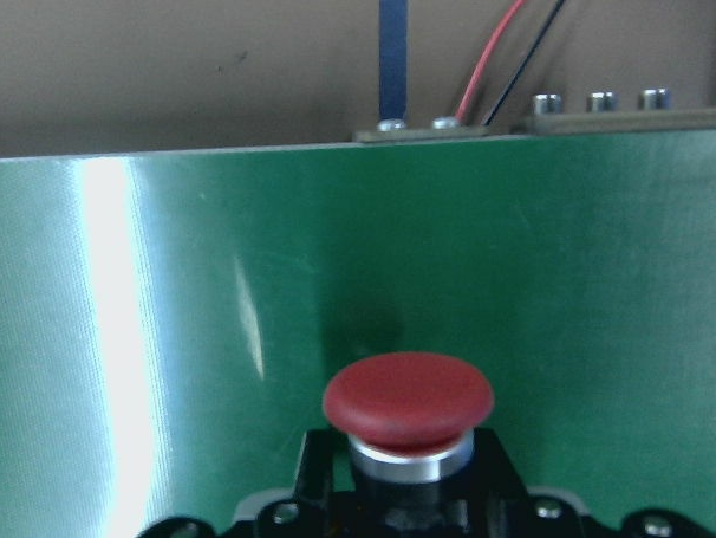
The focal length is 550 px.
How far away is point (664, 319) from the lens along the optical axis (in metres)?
0.152

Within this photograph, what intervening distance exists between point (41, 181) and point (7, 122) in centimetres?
8.9

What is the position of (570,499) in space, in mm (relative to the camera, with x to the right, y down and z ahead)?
(50, 54, 129)

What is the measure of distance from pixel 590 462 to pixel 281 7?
18.4 centimetres

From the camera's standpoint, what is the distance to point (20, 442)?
163 millimetres

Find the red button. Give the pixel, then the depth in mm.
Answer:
(408,401), 130 mm

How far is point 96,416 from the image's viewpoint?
0.527 feet

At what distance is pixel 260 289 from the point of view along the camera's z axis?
15.1cm

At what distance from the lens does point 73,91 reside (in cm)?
20.6

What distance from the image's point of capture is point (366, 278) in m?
0.150

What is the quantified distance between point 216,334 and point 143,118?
0.333ft

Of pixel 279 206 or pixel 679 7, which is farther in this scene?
pixel 679 7

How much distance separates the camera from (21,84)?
20.6 centimetres

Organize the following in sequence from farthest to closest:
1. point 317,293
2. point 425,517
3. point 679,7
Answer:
point 679,7
point 317,293
point 425,517

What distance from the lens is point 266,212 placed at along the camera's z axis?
146 millimetres

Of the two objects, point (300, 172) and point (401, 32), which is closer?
point (300, 172)

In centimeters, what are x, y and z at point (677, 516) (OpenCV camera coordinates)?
(6.1, 4.7, 10.5)

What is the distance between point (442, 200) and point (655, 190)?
55 mm
